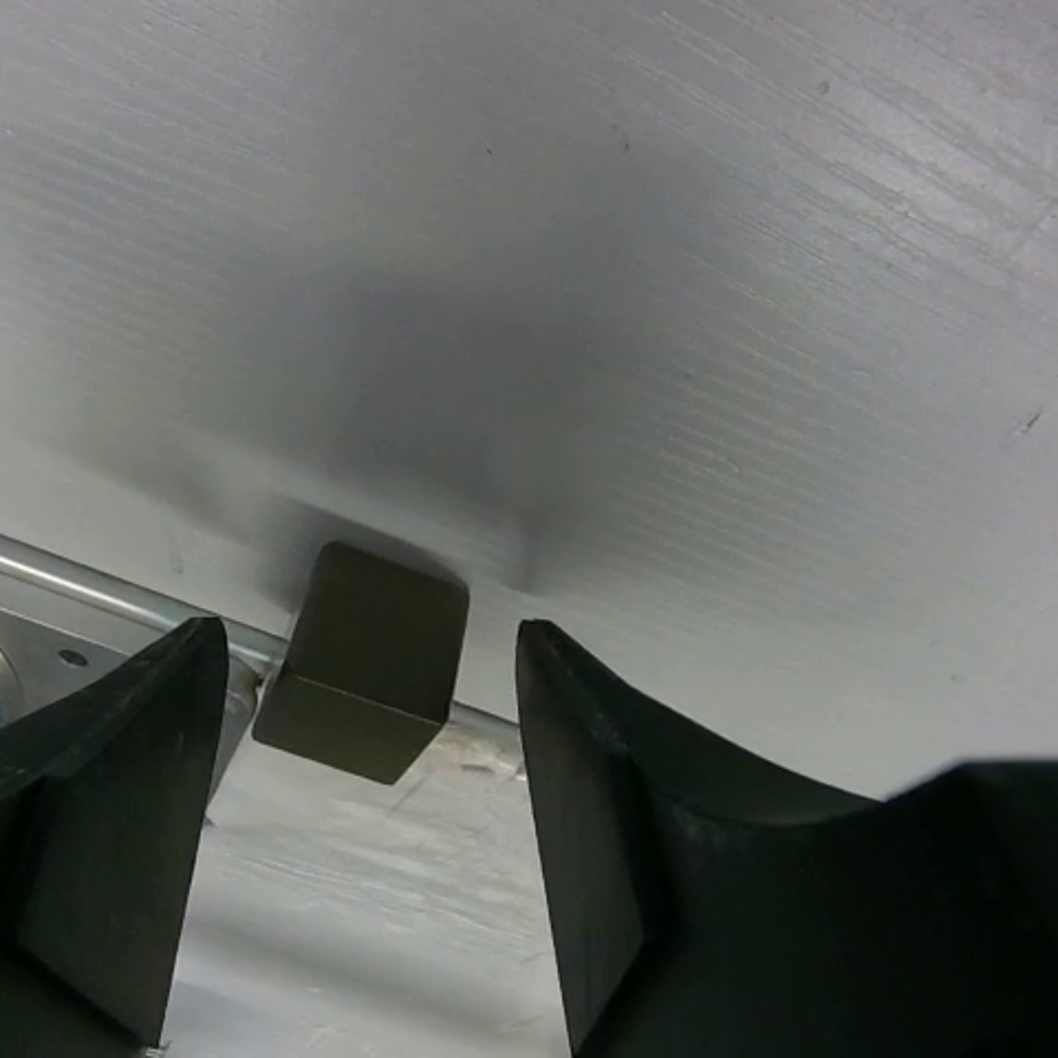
the dark olive cube camera range ... 14.1 centimetres
the dark olive cube width (real) ... 2.9 centimetres
